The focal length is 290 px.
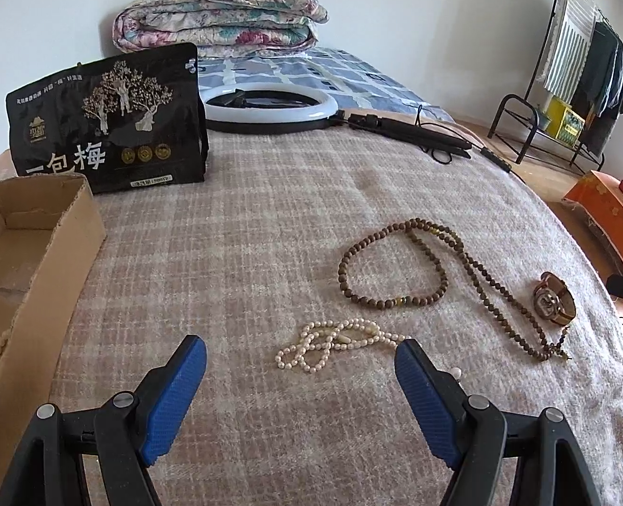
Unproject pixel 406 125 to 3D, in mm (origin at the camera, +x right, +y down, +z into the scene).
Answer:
(150, -201, 418)

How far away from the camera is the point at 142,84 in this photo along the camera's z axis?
8.01 inches

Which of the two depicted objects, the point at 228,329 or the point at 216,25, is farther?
the point at 216,25

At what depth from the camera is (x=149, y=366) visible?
0.503 ft

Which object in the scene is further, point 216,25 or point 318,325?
point 216,25

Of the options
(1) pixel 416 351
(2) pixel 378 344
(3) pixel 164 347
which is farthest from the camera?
(2) pixel 378 344

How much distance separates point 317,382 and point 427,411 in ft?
0.32

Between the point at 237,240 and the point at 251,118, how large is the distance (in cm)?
20.9

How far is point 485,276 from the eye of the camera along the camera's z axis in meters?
0.24

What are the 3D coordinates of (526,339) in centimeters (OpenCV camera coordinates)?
(19.4, 7.5, 20.3)

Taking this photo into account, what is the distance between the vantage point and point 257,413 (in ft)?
0.48

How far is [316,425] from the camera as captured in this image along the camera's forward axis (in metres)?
0.15

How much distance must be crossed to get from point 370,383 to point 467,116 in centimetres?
216.9

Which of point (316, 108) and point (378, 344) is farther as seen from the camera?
point (316, 108)

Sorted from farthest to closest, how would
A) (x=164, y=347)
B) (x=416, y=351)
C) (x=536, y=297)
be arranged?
(x=536, y=297) → (x=164, y=347) → (x=416, y=351)

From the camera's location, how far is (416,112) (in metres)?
0.61

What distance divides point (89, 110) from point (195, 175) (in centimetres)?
13.7

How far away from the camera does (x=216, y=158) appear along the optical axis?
31.9 cm

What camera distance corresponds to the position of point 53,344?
13.2 cm

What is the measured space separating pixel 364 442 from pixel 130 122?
320 mm

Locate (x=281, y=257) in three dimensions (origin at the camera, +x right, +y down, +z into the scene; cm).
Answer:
(-2.3, 0.3, 22.9)

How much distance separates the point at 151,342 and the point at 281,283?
10.2 centimetres

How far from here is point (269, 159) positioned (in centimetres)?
32.9
